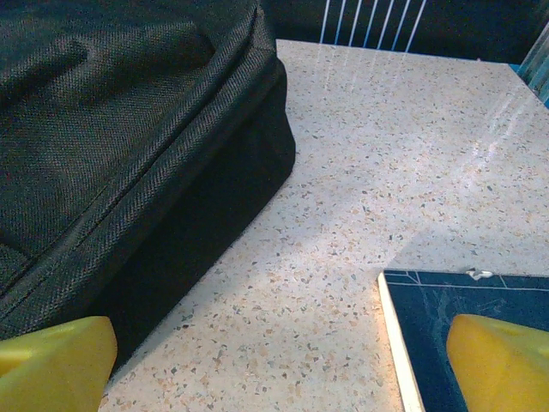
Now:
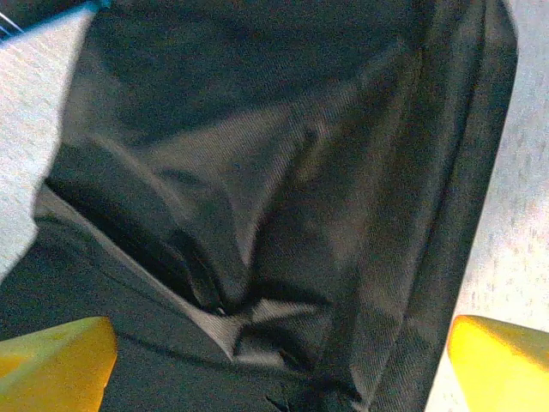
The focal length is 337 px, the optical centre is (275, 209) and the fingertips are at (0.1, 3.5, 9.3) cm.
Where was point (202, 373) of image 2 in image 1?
out of view
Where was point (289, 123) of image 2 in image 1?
[58, 32]
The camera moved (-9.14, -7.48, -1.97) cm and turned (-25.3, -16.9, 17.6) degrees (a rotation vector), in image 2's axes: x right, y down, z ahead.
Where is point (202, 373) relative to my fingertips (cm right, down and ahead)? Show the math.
Match in image 1: out of view, so can't triangulate
Estimated depth: about 20.6 cm
Right of the camera = (x - centre x) * depth / focal length = (202 - 275) * 20.6 / 337 = -4.5 cm
Down from the camera = (y - centre y) * depth / focal length = (373 - 209) * 20.6 / 337 = 10.0 cm
From the fingertips = (right, down, depth) - fingertips = (-4.5, 10.0, 20.6) - (0.1, 3.5, 9.3) = (-4.6, 6.5, 11.3) cm
Would the fingertips close on that exact spot? no
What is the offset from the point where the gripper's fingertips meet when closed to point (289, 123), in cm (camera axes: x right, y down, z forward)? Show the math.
Match in image 1: (58, 32)
Lens distortion: small
Corrected for the turn = (58, 32) rotated by (25.3, 16.9, -17.6) degrees = (62, -81)
Shift in x = 62 - 289 = -227 px
Pixels from centre = 62 - 275 = -213 px
Depth = (focal length * move right - pixels from centre * move ahead) / shift = (337 * (-9.14) - (-213) * (-1.97)) / (-227) = (-3080.18 - 419.61) / (-227) = -3499.79 / (-227) = 15.4 cm
Right of the camera = (x - centre x) * depth / focal length = (289 - 275) * 15.4 / 337 = 0.6 cm
Down from the camera = (y - centre y) * depth / focal length = (123 - 209) * 15.4 / 337 = -3.9 cm
From the fingertips = (right, down, depth) - fingertips = (0.6, -3.9, 15.4) - (0.1, 3.5, 9.3) = (0.5, -7.4, 6.1) cm
Would the fingertips close on that exact spot? no
